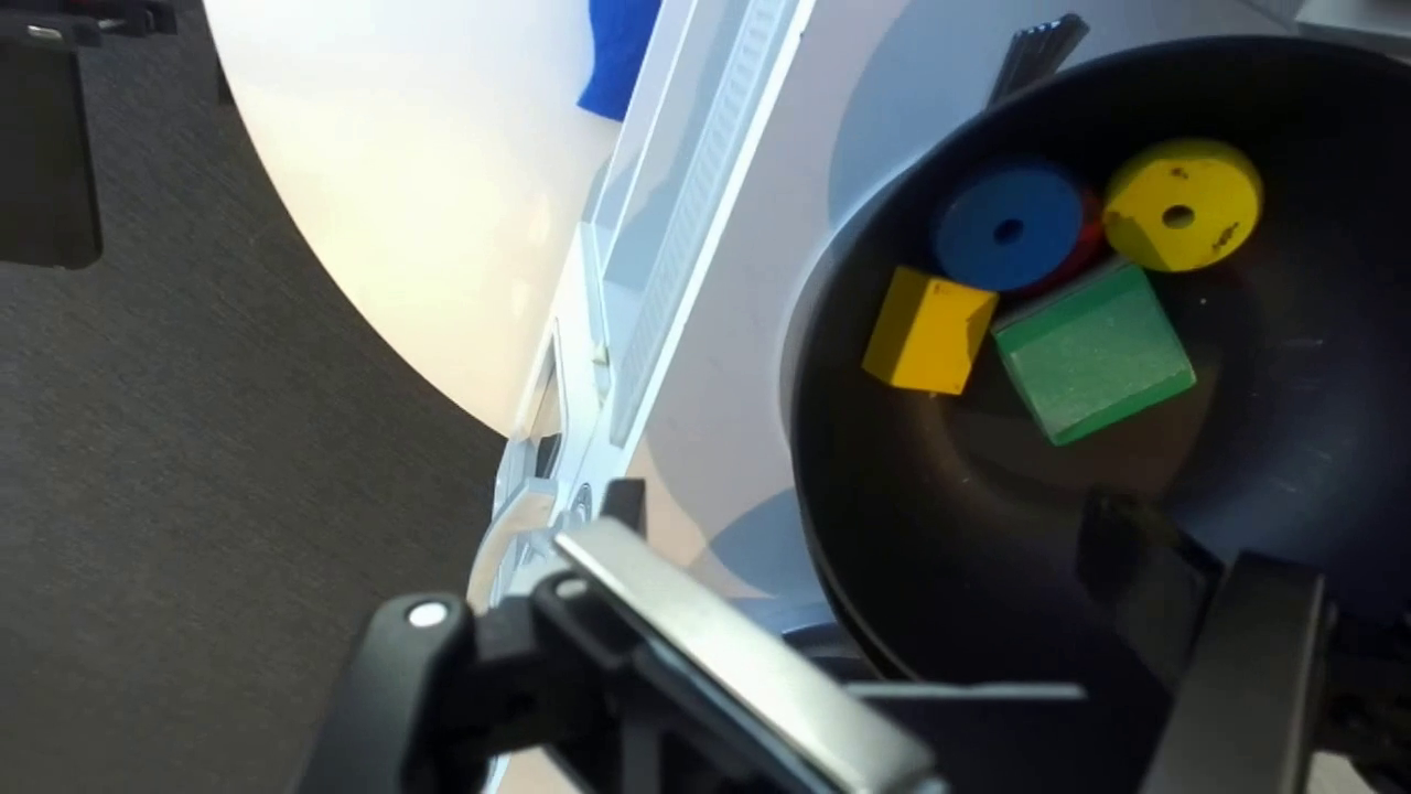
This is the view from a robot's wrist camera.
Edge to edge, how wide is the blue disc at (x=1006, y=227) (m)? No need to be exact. Maybe 0.05 metres.
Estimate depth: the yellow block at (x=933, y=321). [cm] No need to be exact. It's about 27 centimetres away.
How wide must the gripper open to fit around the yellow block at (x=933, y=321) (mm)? Roughly 35 millimetres.
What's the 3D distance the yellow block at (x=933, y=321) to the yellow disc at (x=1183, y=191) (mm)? 84 millimetres or so.
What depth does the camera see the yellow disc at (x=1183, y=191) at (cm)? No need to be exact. 25 centimetres or so.
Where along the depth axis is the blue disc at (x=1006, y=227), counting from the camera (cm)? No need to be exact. It's about 26 centimetres away.
